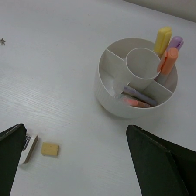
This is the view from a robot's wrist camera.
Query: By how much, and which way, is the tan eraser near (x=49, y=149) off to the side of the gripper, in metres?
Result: Left: 0.051 metres
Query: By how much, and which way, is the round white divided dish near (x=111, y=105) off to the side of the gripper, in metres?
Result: Right: 0.066 metres
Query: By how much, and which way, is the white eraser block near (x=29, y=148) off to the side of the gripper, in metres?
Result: Left: 0.087 metres
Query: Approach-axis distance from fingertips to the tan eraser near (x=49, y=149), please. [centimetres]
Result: About 7.3 centimetres
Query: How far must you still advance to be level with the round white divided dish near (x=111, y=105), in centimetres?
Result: About 12.4 centimetres
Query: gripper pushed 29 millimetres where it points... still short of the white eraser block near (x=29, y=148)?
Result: Yes
